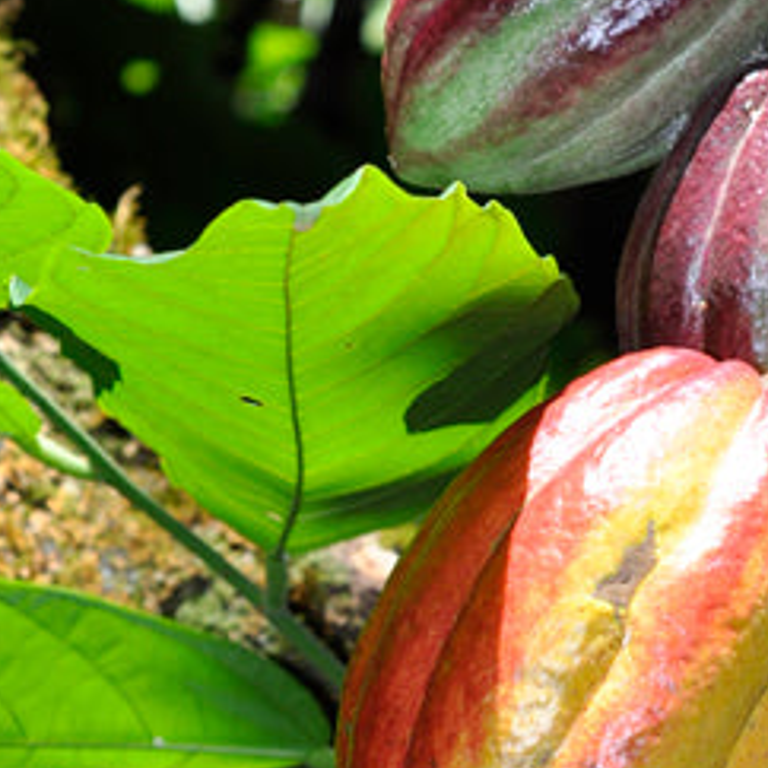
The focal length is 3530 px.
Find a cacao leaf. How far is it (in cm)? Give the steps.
Location: (315, 353)
Endpoints: (99, 372), (569, 315)
Apparent span = √((569 − 99)² + (372 − 315)²) = 473 px
True span ≈ 11.4 cm
Distance = focal length × true span / apparent span = 3530 × 11.4 / 473 = 85.1 cm
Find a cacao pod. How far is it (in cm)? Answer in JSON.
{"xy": [604, 690], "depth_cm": 77.6}
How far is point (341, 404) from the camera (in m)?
0.868
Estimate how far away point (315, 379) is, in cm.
85.2
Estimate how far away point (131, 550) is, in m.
1.026
